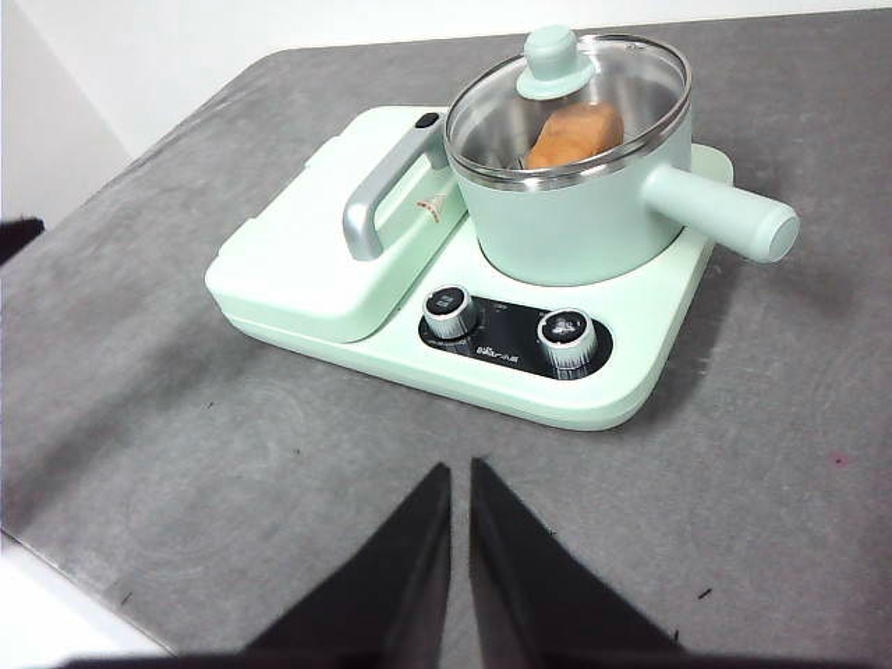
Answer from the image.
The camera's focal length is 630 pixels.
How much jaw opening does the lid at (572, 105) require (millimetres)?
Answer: I'd estimate 93 mm.
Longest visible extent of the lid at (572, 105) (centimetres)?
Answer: 15.5 cm, roughly.
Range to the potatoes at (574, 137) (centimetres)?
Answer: The depth is 38.2 cm.
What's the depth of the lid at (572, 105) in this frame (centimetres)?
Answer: Estimated at 39.8 cm.
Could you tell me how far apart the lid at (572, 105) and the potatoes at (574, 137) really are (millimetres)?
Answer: My estimate is 30 mm.
